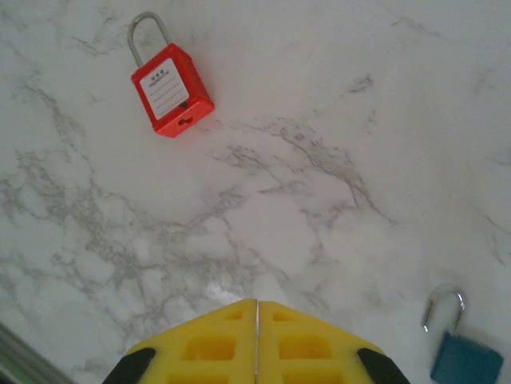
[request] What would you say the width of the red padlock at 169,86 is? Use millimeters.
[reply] Roughly 41 mm.
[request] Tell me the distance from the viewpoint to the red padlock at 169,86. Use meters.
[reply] Close to 0.196 m.
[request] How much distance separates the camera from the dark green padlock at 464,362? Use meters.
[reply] Roughly 0.148 m.
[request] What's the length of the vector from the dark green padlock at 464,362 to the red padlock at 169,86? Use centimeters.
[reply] They're about 21.8 cm apart.
